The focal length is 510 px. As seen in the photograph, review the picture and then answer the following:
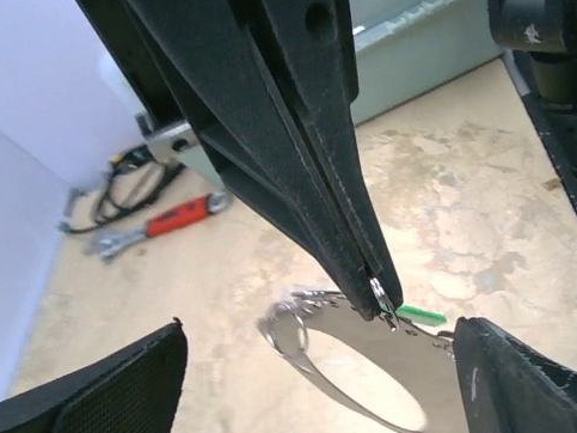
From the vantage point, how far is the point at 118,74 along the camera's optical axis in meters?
0.573

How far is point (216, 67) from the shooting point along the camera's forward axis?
0.413ft

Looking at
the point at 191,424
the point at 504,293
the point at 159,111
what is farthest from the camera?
the point at 191,424

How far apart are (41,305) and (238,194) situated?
2.311 ft

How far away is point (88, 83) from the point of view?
2.714ft

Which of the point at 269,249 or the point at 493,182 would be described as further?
the point at 269,249

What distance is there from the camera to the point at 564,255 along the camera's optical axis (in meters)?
0.389

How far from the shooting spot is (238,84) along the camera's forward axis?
0.128 meters

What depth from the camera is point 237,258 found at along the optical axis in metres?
0.605

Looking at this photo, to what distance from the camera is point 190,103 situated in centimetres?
15.8

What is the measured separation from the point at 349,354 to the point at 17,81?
67.4 cm

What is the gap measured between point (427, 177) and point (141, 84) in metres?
0.397

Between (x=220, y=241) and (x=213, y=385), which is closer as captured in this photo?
(x=213, y=385)

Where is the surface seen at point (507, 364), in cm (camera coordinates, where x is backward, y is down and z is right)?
(-10.7, 3.3, 4.8)

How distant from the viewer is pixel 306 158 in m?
0.136

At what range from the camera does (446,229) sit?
468mm

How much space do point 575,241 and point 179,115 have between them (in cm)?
34.5

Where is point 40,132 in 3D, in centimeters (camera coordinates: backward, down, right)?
(-89.7, -13.5, -39.9)

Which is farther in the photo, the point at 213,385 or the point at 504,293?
the point at 213,385

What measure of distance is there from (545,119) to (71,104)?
700mm

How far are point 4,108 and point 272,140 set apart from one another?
2.826 ft

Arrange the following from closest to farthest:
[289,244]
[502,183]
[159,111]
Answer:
[159,111]
[502,183]
[289,244]

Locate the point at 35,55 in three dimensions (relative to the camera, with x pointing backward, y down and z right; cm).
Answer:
(-79.4, -22.8, -35.7)
